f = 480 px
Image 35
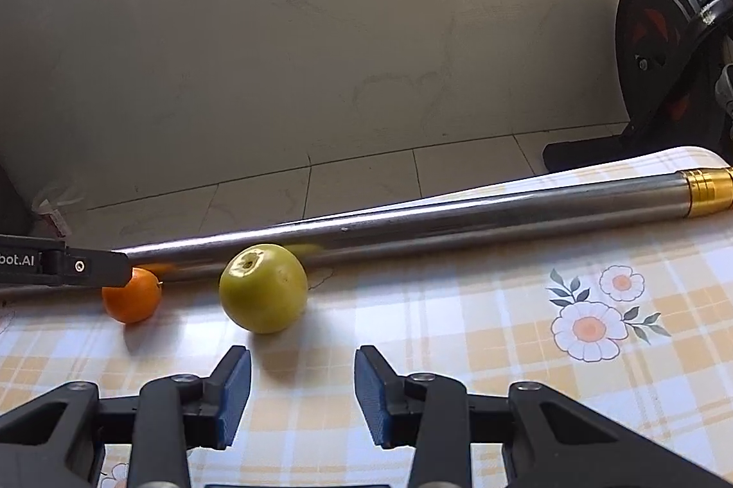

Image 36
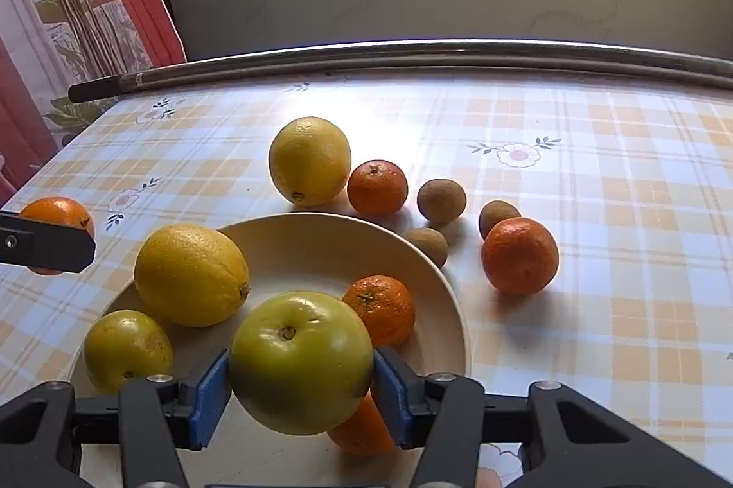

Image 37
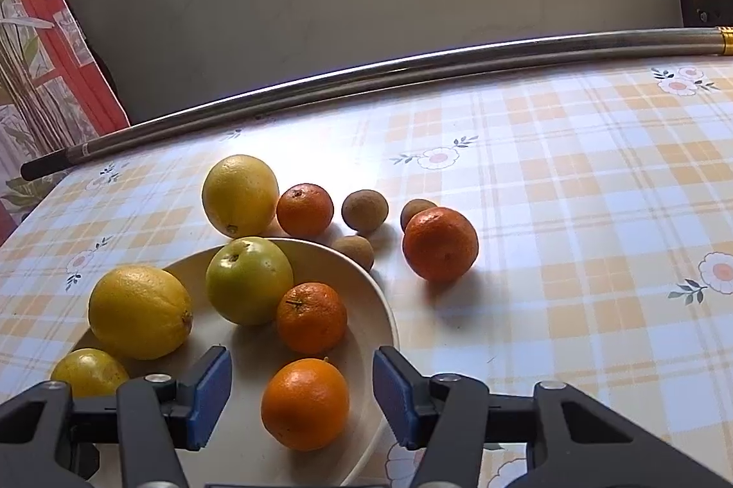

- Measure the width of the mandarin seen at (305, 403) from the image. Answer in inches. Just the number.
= 1.4
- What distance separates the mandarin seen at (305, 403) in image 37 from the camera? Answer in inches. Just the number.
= 7.0
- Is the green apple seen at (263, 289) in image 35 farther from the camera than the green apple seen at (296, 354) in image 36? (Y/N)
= Y.
